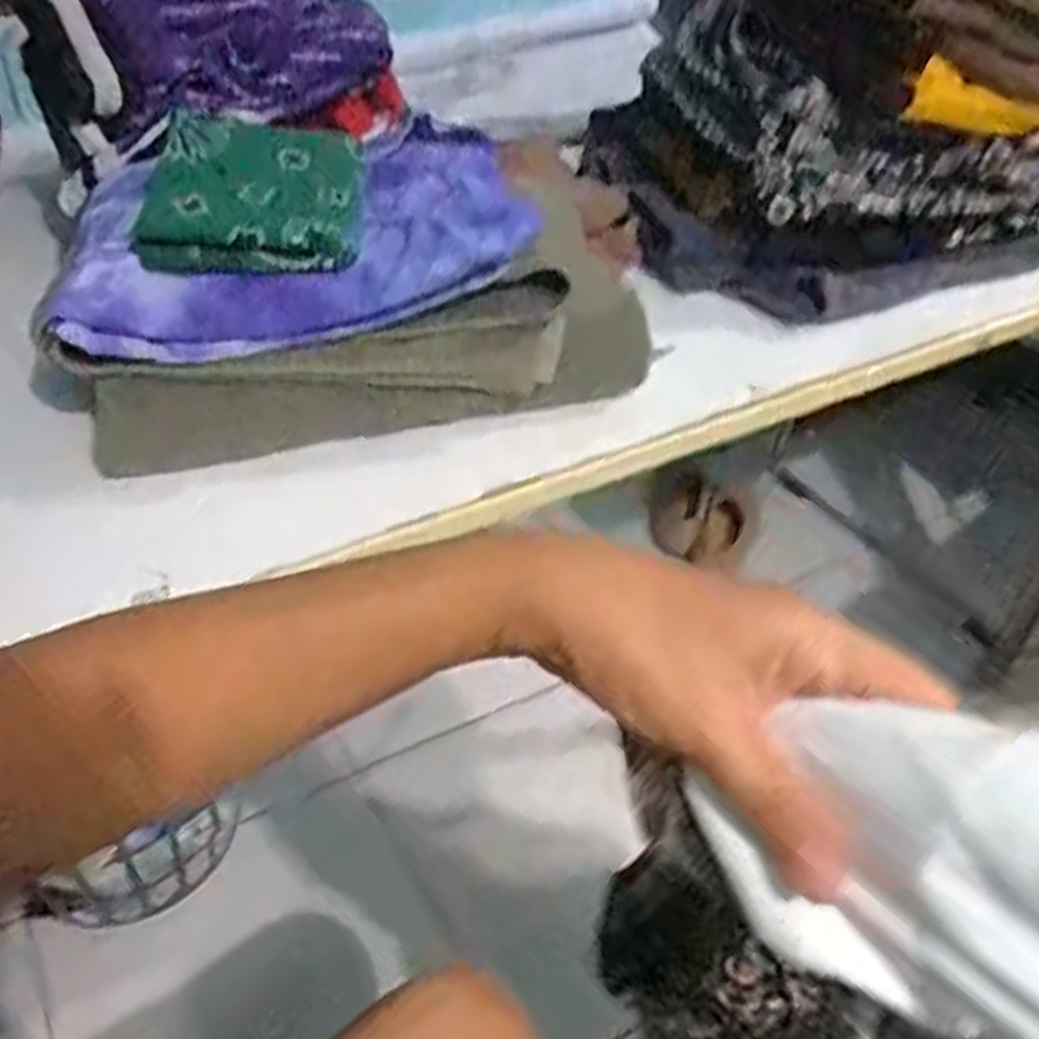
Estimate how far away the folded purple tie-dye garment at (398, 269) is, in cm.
55.9
